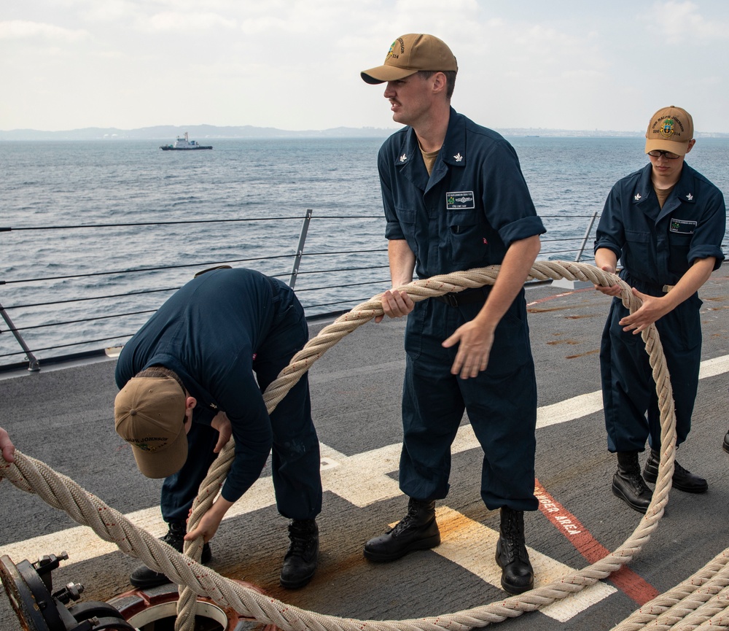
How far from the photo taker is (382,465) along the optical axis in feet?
14.4

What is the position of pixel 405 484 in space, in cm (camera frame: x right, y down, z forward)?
(21, 85, 354)

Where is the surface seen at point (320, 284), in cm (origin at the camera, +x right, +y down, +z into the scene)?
(-129, -90, 2056)

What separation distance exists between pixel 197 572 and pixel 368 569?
1.18 meters

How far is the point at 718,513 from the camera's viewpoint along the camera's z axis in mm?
3838

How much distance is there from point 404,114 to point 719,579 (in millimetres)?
2408

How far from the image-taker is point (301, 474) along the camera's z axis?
3.27 meters

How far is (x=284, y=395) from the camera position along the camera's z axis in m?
2.97

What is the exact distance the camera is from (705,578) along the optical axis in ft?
10.1

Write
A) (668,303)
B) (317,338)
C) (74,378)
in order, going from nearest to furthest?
1. (317,338)
2. (668,303)
3. (74,378)

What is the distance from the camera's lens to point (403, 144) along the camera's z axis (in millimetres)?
3248

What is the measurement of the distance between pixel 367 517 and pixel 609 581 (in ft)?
4.11

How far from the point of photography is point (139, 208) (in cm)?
4600

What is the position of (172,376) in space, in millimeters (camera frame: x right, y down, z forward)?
(-665, 210, 2430)

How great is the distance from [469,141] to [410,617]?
2.05 metres

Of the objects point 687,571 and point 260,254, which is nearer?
point 687,571

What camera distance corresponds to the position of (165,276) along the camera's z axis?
22.6 meters

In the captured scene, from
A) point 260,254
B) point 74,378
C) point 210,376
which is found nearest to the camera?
point 210,376

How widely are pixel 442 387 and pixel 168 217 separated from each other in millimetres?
39918

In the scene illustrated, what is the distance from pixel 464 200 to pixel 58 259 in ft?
85.5

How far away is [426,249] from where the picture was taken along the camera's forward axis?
10.5 ft

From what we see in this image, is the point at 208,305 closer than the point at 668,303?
Yes

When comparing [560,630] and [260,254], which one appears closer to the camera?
[560,630]
